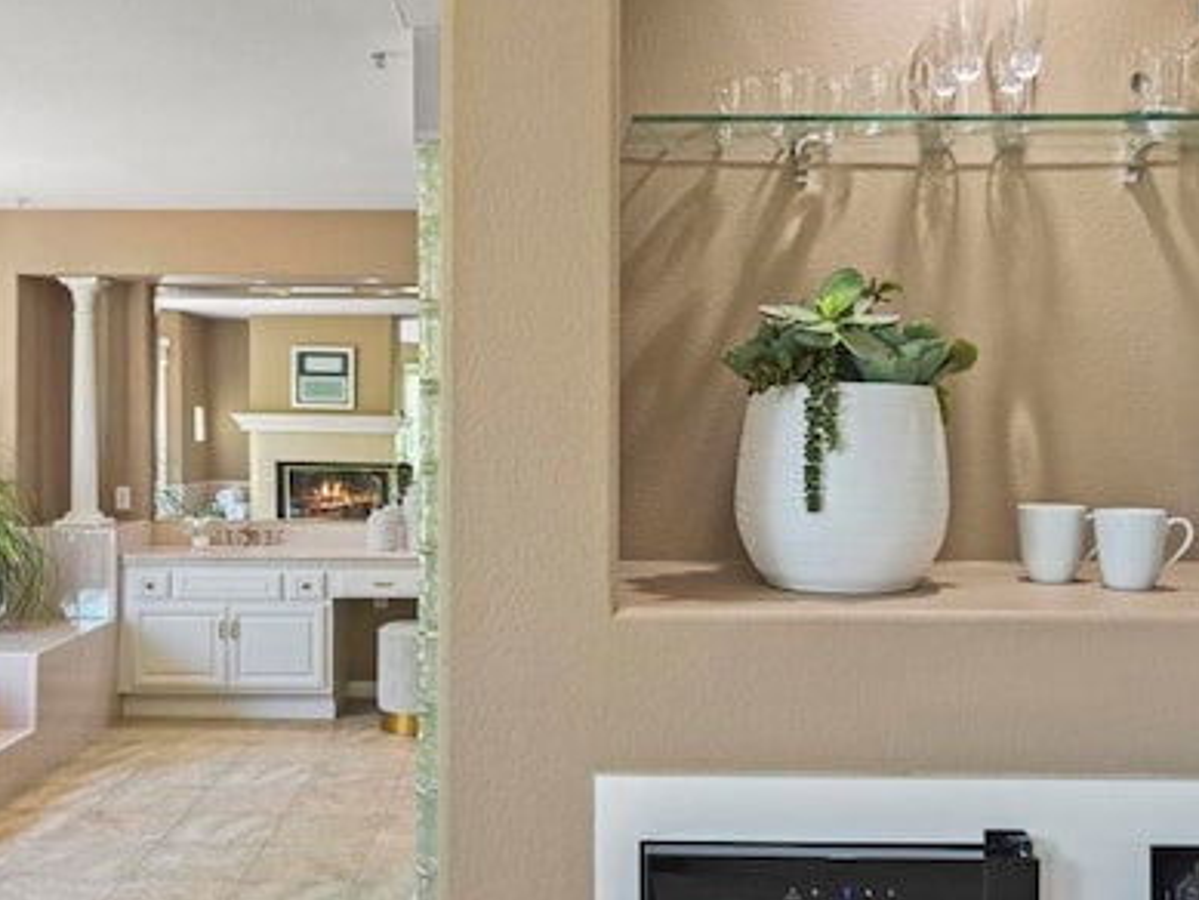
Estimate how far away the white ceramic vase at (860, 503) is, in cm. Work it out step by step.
Endpoints: (733, 489), (949, 489)
Physical size ~ 24.0 cm
Apparent size = 949 - 733 = 216 px
Focal length ~ 1330 px
Distance = focal length * physical size / apparent size = 1330 * 24.0 / 216 = 147.8 cm
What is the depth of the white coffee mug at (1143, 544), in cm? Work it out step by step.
Endpoints: (1092, 541), (1195, 541)
Physical size ~ 11.9 cm
Apparent size = 1195 - 1092 = 103 px
Distance = focal length * physical size / apparent size = 1330 * 11.9 / 103 = 153.7 cm
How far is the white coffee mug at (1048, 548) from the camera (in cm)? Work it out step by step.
Endpoints: (1053, 502), (1053, 584)
Physical size ~ 10.0 cm
Apparent size = 584 - 502 = 82 px
Distance = focal length * physical size / apparent size = 1330 * 10.0 / 82 = 162.2 cm
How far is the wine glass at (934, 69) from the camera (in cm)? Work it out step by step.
Endpoints: (933, 25), (955, 111)
Physical size ~ 11.5 cm
Apparent size = sqrt((955 - 933)**2 + (111 - 25)**2) = 89 px
Distance = focal length * physical size / apparent size = 1330 * 11.5 / 89 = 171.9 cm
